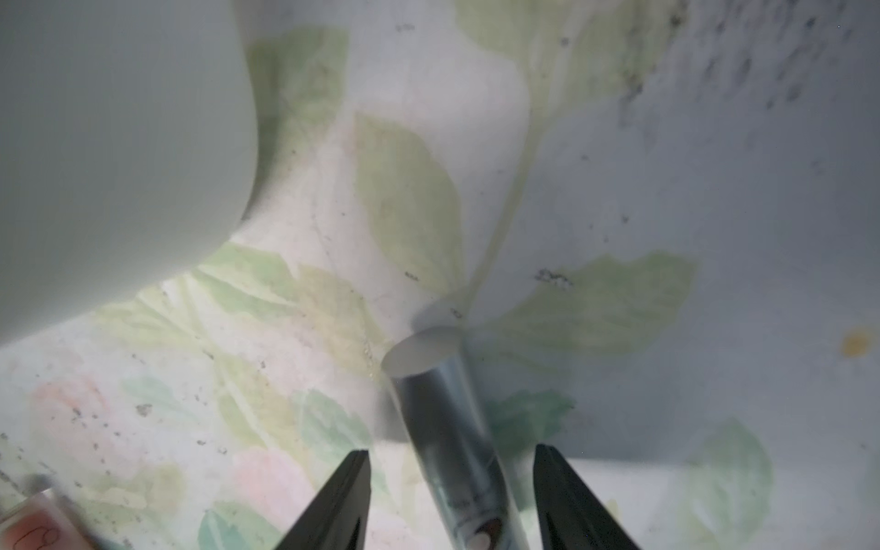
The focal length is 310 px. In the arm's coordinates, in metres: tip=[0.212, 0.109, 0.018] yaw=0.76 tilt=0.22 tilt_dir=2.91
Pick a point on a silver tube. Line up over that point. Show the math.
Silver tube: at (481, 530)
Where the gripper would land: (445, 460)
Error right in the picture ~ 0.012 m
Error up in the picture ~ -0.006 m
Picture right, in the arm's axes = (cos(yaw), sin(yaw)) = (cos(0.76), sin(0.76)) = (0.725, 0.689)
Picture up, in the arm's axes = (-sin(yaw), cos(yaw)) = (-0.689, 0.725)
Move = error right * picture right + error up * picture up = 0.012 * (0.725, 0.689) + (-0.006) * (-0.689, 0.725) = (0.013, 0.004) m
Target = tip + move = (0.212, 0.109) + (0.013, 0.004) = (0.225, 0.113) m
Distance to move = sqrt(0.013**2 + 0.004**2) = 0.014 m
Lined up already (within 0.02 m)? 0.014 < 0.02, so yes
